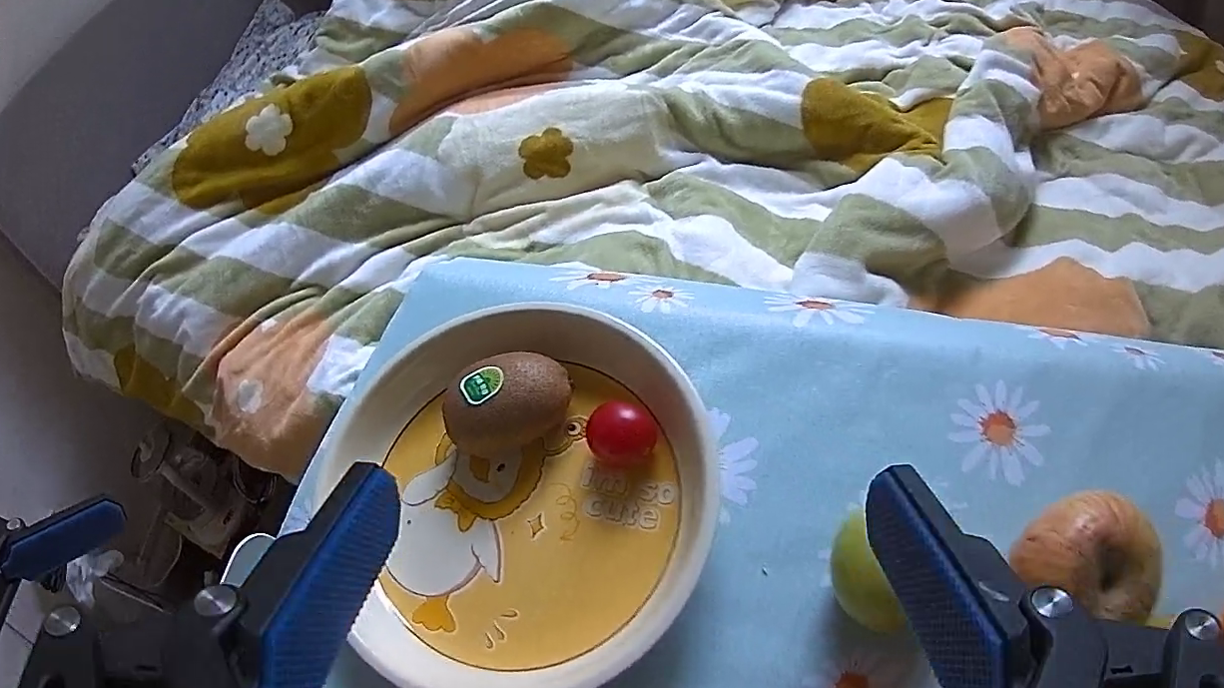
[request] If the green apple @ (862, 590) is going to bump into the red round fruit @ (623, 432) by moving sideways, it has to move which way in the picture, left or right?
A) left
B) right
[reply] A
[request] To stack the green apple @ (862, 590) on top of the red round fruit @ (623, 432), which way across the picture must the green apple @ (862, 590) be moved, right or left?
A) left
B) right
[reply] A
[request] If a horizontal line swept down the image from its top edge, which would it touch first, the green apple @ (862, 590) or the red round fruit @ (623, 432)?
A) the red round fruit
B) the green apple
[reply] A
